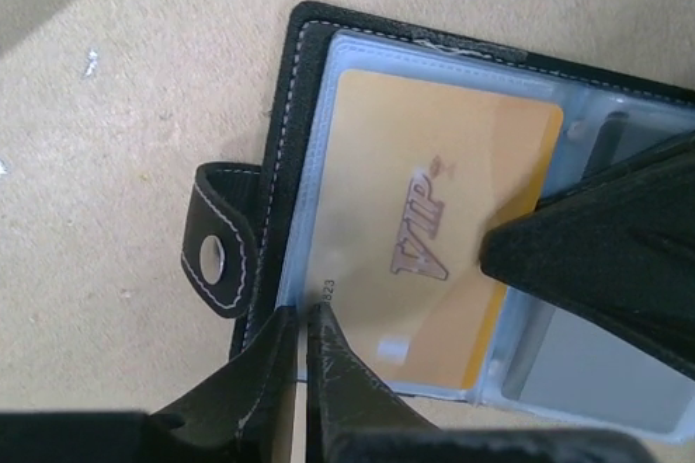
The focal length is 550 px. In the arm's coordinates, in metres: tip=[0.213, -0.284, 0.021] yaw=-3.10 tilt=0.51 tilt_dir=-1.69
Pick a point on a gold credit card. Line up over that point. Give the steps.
Gold credit card: at (440, 222)
Spot straight below the gripper: (302, 302)
Gap right in the picture: about 0.035 m
Gap up in the picture: about 0.027 m
Picture right, in the arm's axes = (cos(yaw), sin(yaw)) = (cos(-3.10), sin(-3.10)) = (-0.999, -0.042)
Picture up, in the arm's axes = (-sin(yaw), cos(yaw)) = (0.042, -0.999)
Move = gap right * picture right + gap up * picture up = 0.035 * (-0.999, -0.042) + 0.027 * (0.042, -0.999) = (-0.034, -0.028) m
Goal = tip + move = (0.213, -0.284) + (-0.034, -0.028) = (0.179, -0.312) m
Length of the move = sqrt((-0.034)^2 + (-0.028)^2) = 0.044 m
Lined up before the move (within 0.02 m)? 0.044 >= 0.02, so no
